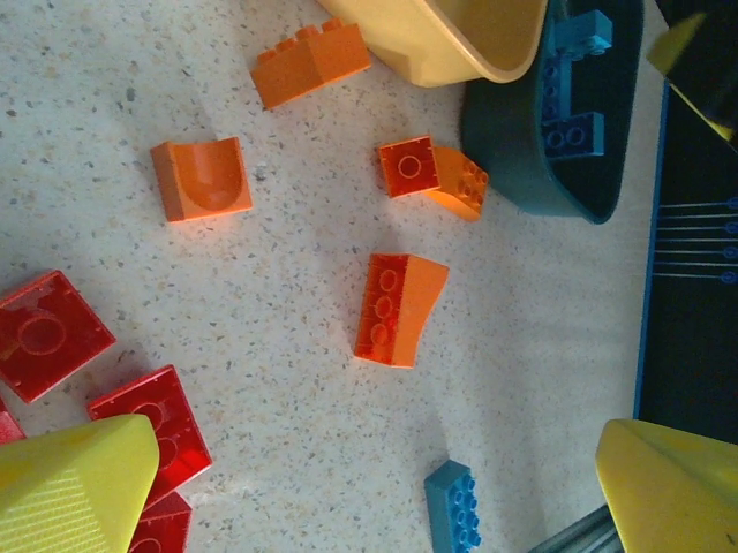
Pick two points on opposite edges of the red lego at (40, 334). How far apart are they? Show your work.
Physical size ≈ 3.2 cm
Edge pixels: (11, 294), (70, 375)
Size in the image = √((70 - 11)² + (375 - 294)²) = 100 px
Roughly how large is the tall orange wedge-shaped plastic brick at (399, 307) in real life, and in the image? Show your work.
Physical size ≈ 6.2 cm
Edge pixels: (385, 363), (412, 256)
Size in the image = √((412 - 385)² + (363 - 256)²) = 110 px
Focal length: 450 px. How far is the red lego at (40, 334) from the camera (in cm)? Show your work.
Depth = focal length × physical size / size in the image = 450 × 3.2 / 100 = 14.4 cm
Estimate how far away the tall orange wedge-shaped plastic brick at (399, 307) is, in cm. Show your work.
Depth = focal length × physical size / size in the image = 450 × 6.2 / 110 = 25.4 cm
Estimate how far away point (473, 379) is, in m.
0.358
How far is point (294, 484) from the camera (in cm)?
24.3
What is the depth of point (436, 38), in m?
0.225
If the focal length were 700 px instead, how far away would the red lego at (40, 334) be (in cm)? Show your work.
Depth = focal length × physical size / size in the image = 700 × 3.2 / 100 = 22.4 cm
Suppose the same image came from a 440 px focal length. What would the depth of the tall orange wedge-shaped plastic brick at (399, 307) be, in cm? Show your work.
Depth = focal length × physical size / size in the image = 440 × 6.2 / 110 = 24.8 cm
